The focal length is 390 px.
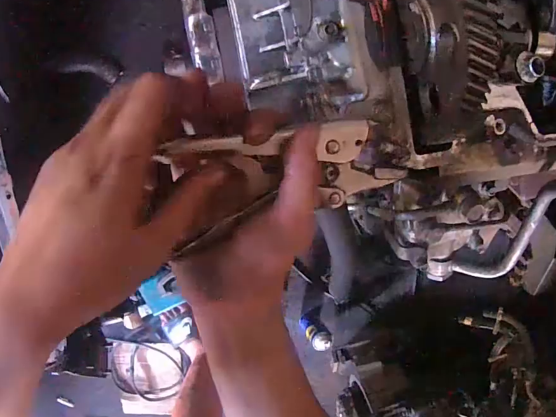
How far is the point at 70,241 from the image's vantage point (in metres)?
0.16

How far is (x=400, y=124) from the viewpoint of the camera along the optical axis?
248 millimetres

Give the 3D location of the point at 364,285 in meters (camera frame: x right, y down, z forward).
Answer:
(0.273, 0.243, 1.195)

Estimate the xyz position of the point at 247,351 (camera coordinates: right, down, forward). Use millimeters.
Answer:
(-21, 94, 247)

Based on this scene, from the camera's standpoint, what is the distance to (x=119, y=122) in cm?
17.0

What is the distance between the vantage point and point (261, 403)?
254 millimetres

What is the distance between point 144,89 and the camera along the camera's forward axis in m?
0.17

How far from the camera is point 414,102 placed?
0.25m

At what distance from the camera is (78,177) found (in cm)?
16.2

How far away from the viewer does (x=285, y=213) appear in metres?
0.22

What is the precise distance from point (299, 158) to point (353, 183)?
5.1cm

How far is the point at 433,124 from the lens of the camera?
25.2 centimetres

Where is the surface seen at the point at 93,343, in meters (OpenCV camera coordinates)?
(-0.308, 0.219, 0.567)
